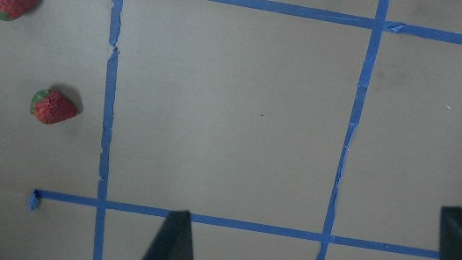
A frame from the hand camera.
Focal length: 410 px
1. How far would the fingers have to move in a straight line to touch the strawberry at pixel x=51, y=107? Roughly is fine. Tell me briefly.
12 in away.
